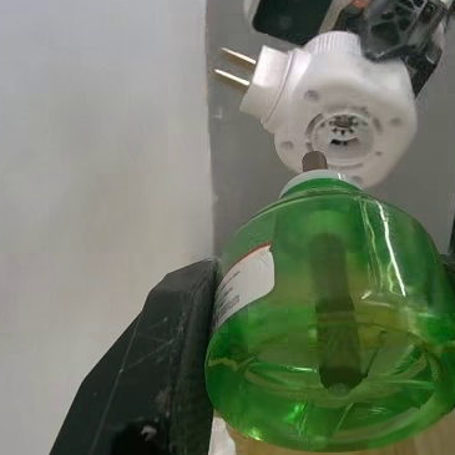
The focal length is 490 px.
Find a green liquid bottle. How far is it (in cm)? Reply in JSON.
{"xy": [339, 352], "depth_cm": 7.1}
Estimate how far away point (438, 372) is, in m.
0.07
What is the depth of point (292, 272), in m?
0.07
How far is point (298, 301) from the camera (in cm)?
6.9
